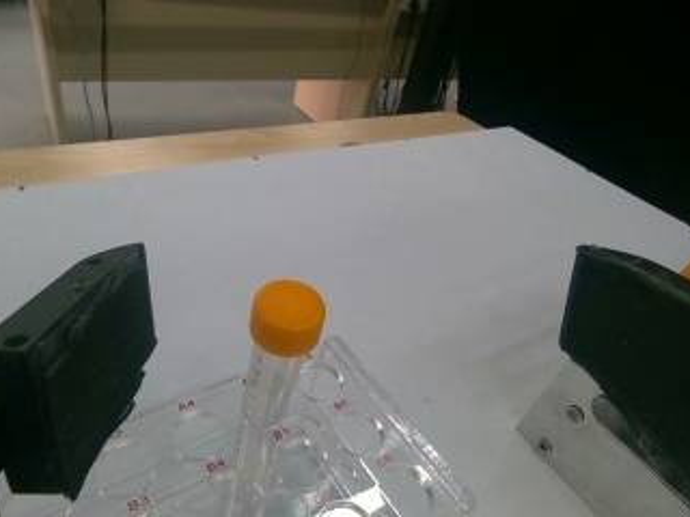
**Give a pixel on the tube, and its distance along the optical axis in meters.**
(285, 315), 0.128 m

